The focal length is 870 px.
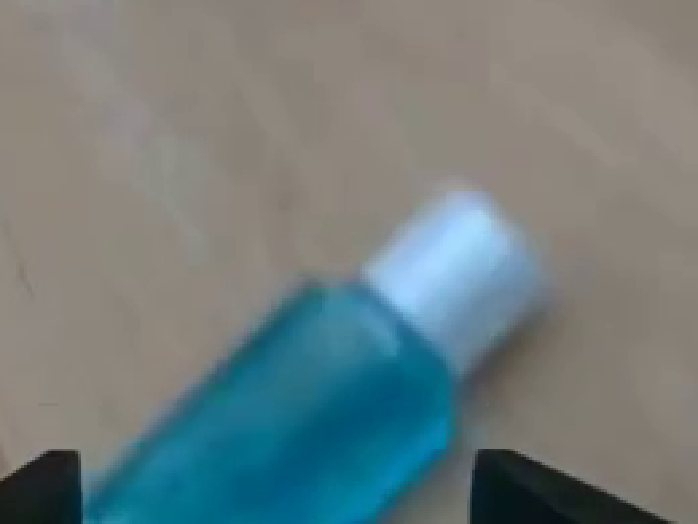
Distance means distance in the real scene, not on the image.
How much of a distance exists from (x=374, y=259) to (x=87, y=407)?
0.212 ft

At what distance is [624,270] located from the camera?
0.15 metres

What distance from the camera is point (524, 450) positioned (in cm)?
14.0

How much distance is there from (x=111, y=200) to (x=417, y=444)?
91 mm

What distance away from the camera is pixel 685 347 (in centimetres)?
13.9

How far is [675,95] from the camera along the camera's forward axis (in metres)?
0.15

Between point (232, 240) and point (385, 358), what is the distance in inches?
2.03

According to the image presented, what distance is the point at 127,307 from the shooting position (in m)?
0.17

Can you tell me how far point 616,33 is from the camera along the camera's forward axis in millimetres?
162

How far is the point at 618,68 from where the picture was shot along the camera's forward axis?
0.524 feet

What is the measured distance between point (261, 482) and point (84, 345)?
0.06 m

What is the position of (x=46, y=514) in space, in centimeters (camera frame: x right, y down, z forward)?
(-3.0, 2.5, 8.1)

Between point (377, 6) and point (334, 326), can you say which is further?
point (377, 6)

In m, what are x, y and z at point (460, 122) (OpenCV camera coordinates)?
(0.019, -0.025, 0.166)

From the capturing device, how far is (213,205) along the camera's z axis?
177mm

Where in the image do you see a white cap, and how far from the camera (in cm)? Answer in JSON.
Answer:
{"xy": [457, 272], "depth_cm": 14.1}

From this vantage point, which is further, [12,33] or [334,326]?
[12,33]

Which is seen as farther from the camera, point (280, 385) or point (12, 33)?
point (12, 33)
